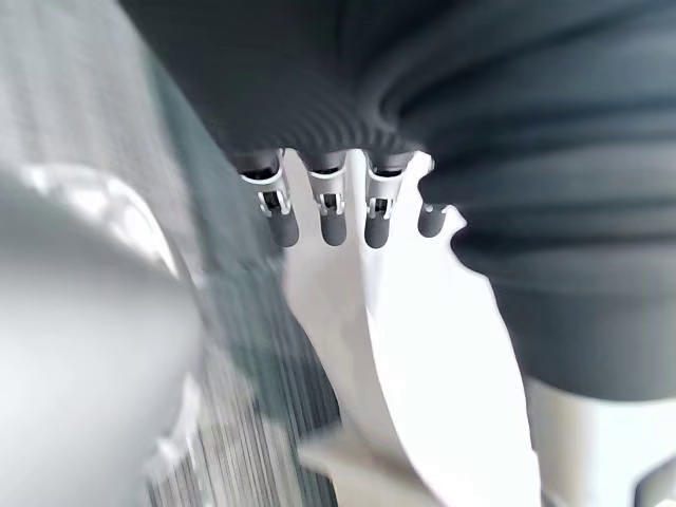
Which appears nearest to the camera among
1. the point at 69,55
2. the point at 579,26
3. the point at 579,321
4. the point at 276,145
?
the point at 579,26

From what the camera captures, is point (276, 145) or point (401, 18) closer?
point (401, 18)

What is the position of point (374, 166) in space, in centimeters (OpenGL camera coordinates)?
(1.1, 3.9, -13.0)

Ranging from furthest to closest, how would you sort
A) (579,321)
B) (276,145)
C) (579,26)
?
1. (276,145)
2. (579,321)
3. (579,26)

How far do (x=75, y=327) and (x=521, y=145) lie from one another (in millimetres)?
206

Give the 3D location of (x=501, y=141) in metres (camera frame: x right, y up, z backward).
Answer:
(0.026, 0.021, -0.055)

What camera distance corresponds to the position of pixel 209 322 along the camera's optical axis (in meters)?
0.508

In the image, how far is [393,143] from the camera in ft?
0.262

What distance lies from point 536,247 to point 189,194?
53.9cm

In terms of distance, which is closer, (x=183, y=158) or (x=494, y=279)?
(x=494, y=279)

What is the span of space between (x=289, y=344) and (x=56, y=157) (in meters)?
0.432

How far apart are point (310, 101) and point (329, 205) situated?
0.090m

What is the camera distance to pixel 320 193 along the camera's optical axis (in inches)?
6.00

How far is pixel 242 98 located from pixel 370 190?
0.268ft

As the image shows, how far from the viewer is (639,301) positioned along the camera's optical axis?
5.5 cm

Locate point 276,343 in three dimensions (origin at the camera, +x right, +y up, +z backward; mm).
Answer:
(-123, -139, -552)

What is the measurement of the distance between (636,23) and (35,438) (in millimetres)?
224

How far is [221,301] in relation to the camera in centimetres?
51.6

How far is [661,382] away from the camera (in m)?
0.060

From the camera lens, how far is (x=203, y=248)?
509 mm

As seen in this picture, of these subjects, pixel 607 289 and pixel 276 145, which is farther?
pixel 276 145

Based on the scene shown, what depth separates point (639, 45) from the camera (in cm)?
4.2

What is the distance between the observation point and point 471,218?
0.068 metres
